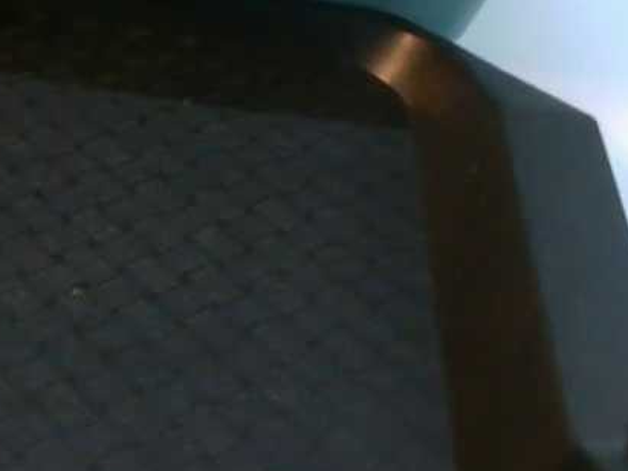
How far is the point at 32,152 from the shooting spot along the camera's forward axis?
1.132 ft

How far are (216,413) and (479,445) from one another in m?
0.06

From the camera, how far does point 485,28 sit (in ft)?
1.47

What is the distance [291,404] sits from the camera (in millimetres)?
299

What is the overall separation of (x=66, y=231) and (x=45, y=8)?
3.66 inches

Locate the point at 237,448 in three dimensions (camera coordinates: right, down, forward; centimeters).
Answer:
(-1.6, 4.4, 28.6)

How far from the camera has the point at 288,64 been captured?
396 millimetres

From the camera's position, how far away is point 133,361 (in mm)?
299

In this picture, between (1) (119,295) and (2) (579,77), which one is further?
(2) (579,77)

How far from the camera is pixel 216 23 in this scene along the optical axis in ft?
1.30

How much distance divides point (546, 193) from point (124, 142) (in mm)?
107

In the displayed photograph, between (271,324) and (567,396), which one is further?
(271,324)

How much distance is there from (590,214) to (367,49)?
10.1 centimetres

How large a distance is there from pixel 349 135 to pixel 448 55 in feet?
0.12

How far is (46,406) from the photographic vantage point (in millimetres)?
284

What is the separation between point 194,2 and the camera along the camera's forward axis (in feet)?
1.31

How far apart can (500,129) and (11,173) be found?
0.399 ft

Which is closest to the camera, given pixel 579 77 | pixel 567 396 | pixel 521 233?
pixel 567 396

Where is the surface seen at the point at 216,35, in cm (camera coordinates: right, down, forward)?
(-2.8, -5.8, 39.7)

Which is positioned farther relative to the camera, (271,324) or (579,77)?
(579,77)

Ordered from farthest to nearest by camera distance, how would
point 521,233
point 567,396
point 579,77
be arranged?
point 579,77, point 521,233, point 567,396

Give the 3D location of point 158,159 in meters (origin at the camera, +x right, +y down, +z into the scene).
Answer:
(-0.040, -0.019, 0.353)

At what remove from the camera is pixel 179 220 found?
0.34 m
